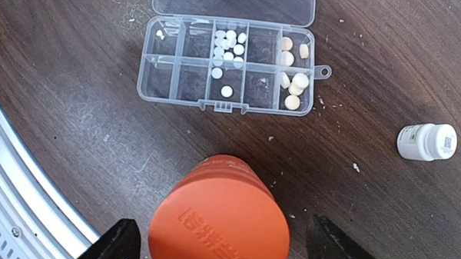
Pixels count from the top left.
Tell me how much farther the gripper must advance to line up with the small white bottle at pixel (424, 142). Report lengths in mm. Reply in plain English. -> Moving straight along its axis, the tool tip reaches the level of the small white bottle at pixel (424, 142) after 61mm.
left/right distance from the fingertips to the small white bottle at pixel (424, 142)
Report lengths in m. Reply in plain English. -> I need to move sideways to line up with the small white bottle at pixel (424, 142), and the move is 0.15m to the right.
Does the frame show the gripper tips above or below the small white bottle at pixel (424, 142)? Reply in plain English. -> In the frame, the gripper tips are below the small white bottle at pixel (424, 142).
